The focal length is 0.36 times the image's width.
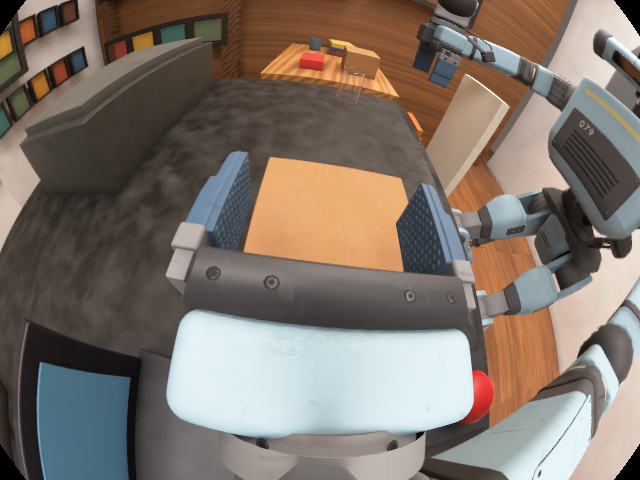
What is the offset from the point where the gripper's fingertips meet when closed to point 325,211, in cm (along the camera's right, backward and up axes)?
(-0.2, -8.4, -0.2)

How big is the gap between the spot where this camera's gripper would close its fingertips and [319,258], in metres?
0.071

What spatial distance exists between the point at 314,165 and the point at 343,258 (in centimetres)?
11.7

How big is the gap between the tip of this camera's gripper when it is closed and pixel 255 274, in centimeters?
7.9

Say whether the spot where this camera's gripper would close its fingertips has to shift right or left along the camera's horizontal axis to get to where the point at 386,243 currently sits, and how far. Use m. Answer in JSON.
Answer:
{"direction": "right", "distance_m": 0.054}

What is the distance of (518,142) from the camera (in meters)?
1.660

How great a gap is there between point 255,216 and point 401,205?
0.151 metres

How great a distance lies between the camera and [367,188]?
0.785 feet

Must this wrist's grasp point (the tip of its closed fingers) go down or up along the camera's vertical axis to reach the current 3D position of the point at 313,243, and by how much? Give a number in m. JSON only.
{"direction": "down", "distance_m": 0.031}

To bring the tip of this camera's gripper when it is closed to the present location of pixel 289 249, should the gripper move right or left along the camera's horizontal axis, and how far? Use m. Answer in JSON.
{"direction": "left", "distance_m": 0.032}

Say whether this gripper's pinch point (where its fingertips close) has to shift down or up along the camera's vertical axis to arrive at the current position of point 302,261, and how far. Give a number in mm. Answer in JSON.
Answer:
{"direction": "down", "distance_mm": 35}

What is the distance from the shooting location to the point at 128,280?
20.3cm

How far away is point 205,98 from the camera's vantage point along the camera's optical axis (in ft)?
1.493

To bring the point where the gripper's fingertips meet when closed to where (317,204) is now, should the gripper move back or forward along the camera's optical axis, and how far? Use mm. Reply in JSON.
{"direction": "forward", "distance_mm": 87}

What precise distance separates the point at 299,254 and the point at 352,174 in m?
0.120

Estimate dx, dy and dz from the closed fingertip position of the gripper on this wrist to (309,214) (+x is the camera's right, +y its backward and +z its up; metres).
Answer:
(-0.016, -0.079, -0.005)

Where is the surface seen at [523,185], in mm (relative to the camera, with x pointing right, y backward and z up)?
(2100, -1651, 562)

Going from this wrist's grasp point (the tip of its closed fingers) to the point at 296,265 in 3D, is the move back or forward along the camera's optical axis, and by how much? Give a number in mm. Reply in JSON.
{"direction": "back", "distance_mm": 60}

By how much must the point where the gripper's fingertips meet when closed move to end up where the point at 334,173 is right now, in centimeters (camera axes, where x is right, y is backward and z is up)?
(0.9, -11.6, 4.5)

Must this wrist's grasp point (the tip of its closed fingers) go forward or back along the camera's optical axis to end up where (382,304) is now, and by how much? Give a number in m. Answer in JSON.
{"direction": "back", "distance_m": 0.063}
